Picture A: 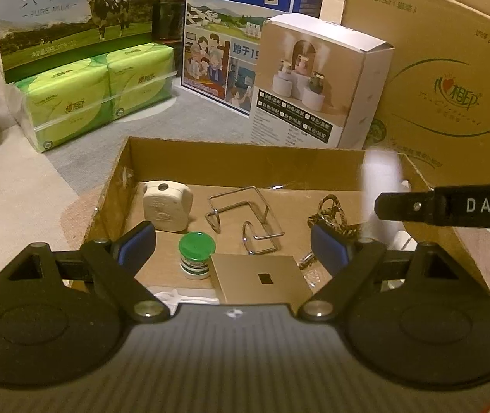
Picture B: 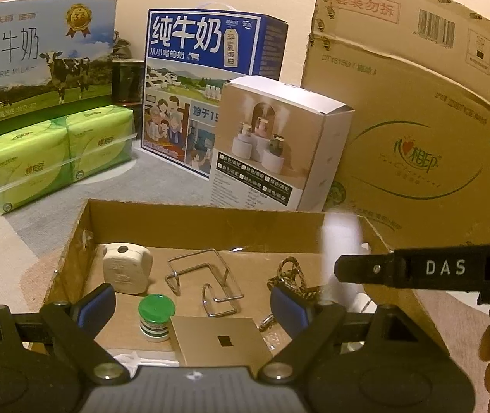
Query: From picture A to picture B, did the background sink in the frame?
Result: Yes.
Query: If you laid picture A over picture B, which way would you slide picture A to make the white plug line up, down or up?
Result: Down.
